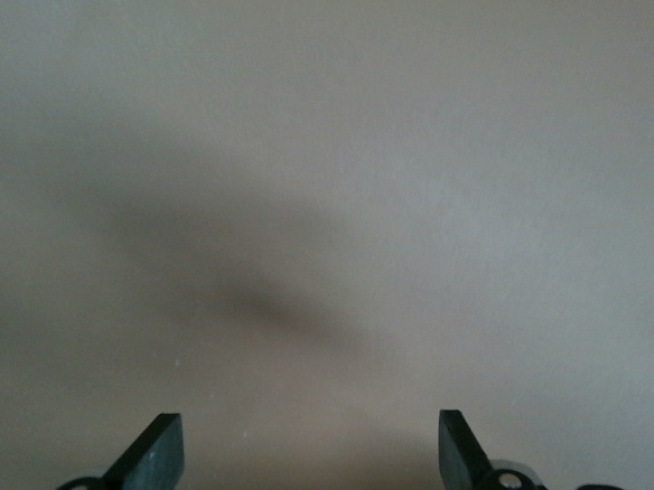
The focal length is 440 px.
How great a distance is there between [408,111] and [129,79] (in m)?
0.160

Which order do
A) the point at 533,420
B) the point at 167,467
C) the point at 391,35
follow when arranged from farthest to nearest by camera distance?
1. the point at 533,420
2. the point at 391,35
3. the point at 167,467

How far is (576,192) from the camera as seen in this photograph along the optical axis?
25.6cm

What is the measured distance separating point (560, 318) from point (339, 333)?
0.456 feet

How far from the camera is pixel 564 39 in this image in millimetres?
246

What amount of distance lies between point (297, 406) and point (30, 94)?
0.241m

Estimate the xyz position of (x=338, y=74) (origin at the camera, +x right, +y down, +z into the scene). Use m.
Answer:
(0.007, -0.097, 0.249)

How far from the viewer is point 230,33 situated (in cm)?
24.7

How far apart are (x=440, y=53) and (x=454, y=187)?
77 mm

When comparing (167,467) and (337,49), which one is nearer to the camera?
(167,467)

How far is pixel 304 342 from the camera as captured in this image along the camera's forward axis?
26.8cm

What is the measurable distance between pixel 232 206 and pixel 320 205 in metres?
0.052

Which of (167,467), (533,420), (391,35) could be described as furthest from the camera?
(533,420)

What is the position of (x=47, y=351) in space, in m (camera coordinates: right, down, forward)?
(-0.173, 0.066, 0.270)

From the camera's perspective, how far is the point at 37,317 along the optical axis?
0.876 feet

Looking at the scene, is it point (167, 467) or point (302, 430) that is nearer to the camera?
point (167, 467)

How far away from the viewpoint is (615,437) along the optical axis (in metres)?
0.274

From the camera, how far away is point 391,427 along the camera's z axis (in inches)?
10.80

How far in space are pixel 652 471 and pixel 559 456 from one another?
0.212ft

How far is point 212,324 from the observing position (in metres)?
0.267

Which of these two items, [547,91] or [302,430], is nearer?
[547,91]

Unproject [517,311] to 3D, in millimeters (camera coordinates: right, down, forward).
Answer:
(119, 42, 265)

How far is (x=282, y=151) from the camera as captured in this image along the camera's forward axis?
0.255 meters
